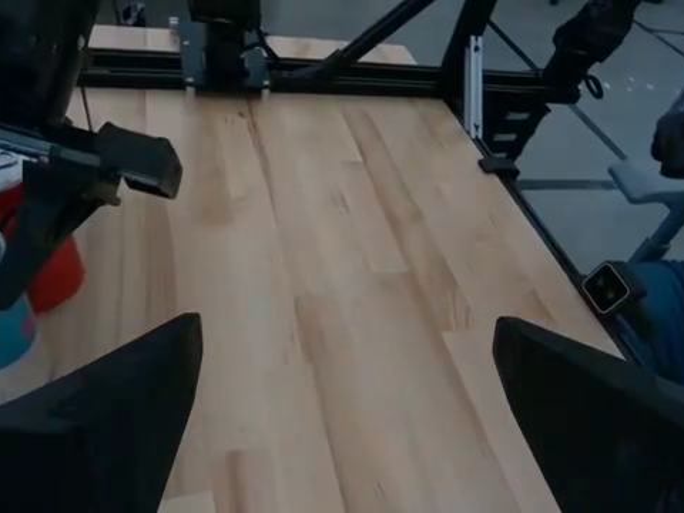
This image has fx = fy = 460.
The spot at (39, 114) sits 21.0 centimeters from the camera.
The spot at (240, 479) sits 33.5 centimeters from the camera.
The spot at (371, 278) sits 49.3 centimeters from the camera.
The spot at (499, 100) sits 82.7 centimeters from the camera.
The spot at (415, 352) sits 44.3 centimeters from the camera.
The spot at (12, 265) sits 20.9 centimeters from the camera.
